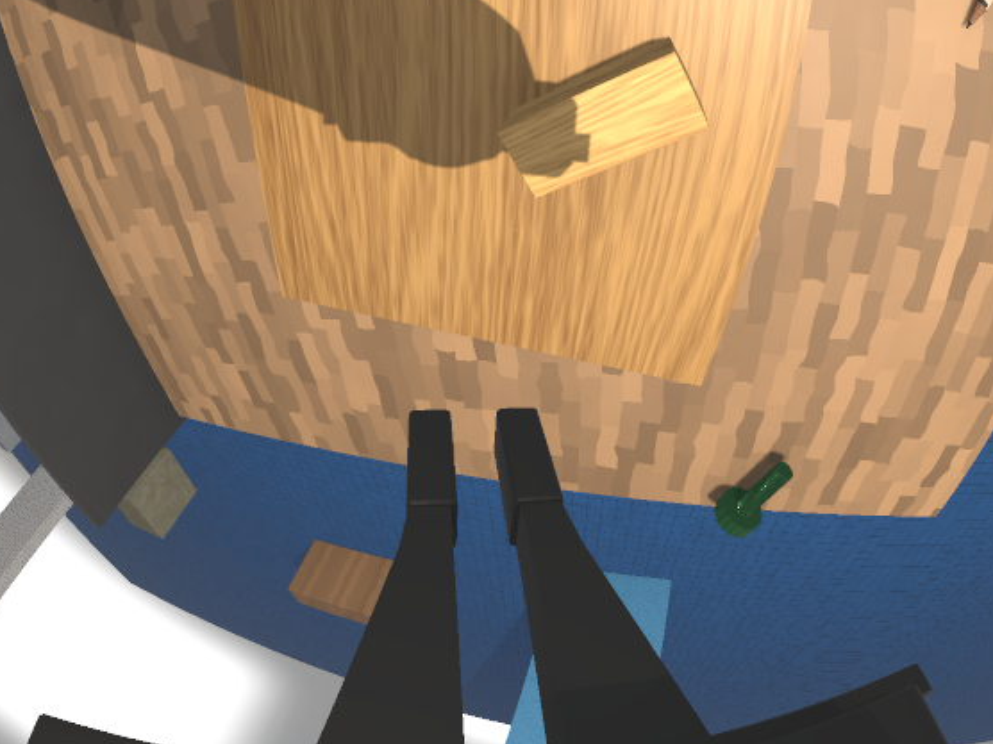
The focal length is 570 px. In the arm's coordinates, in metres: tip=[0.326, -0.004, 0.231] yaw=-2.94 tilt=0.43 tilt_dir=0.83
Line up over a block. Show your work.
Block: pixel (604, 118)
Going straight down, the gripper lands at: (585, 111)
Gap right in the image ≈ 0.011 m
Gap up in the image ≈ -0.001 m
Image right, in the arm's axes = (cos(yaw), sin(yaw)) = (cos(-2.94), sin(-2.94)) = (-0.980, -0.200)
Image up, in the arm's axes = (-sin(yaw), cos(yaw)) = (0.200, -0.980)
Move = gap right × image right + gap up × image up = 0.011 × (-0.980, -0.200) + (-0.001) × (0.200, -0.980) = (-0.011, -0.001) m
New position = tip + move = (0.326, -0.004) + (-0.011, -0.001) = (0.315, -0.005) m
Distance to move = √((-0.011)² + (-0.001)²) = 0.011 m
Lined up before moving (within 0.02 m)? 0.011 < 0.02, so yes
